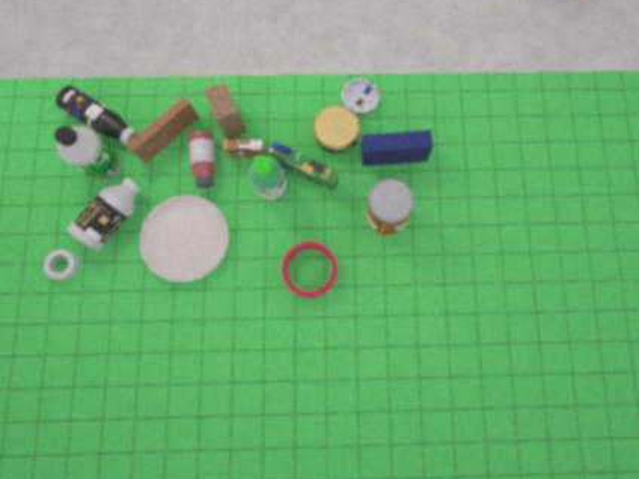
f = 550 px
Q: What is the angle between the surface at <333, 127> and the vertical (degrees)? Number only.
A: 90
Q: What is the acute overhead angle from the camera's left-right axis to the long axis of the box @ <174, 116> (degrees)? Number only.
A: 44
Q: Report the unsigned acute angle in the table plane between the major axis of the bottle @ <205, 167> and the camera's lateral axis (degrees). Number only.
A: 83
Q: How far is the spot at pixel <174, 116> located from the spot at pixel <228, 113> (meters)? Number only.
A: 0.10
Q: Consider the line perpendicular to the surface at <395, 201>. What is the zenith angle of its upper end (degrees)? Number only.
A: 0
